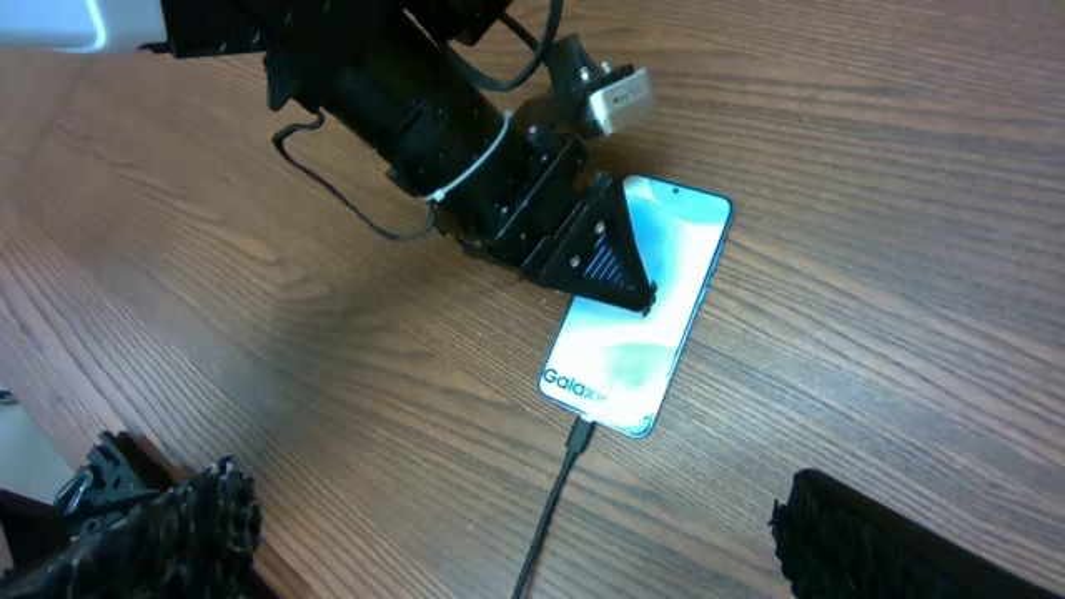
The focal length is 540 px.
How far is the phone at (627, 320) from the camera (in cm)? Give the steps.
Actual span ≈ 15.8 cm
Endpoints: (589, 417), (681, 187)
Span in pixels = √((681 − 589)² + (417 − 187)²) = 248 px
Depth = focal length × actual span / span in pixels = 540 × 15.8 / 248 = 34.4 cm
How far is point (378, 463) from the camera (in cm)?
38.2
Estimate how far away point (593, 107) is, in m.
0.280
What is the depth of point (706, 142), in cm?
35.9
